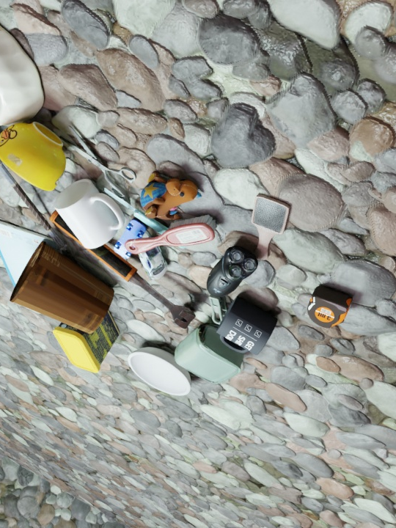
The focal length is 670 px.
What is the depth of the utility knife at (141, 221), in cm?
108.4
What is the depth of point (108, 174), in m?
1.049
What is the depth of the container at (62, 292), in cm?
130.9
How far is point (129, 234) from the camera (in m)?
1.143
